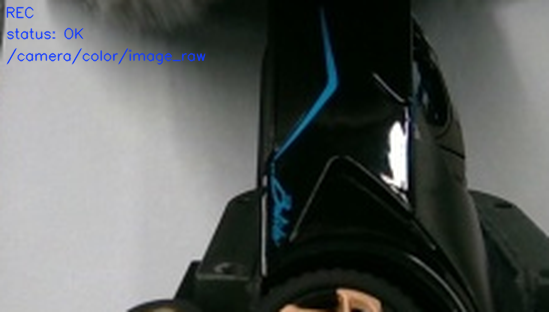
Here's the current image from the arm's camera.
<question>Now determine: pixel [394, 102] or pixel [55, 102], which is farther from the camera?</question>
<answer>pixel [55, 102]</answer>
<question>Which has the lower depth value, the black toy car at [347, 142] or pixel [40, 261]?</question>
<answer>black toy car at [347, 142]</answer>
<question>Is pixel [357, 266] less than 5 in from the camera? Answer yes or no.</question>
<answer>Yes</answer>
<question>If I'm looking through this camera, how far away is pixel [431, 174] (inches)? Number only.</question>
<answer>3.0</answer>
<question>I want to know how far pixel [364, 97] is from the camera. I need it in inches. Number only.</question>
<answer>3.2</answer>
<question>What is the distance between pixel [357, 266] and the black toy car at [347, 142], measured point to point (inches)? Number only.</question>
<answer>0.7</answer>
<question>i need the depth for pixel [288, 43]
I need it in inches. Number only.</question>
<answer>3.4</answer>
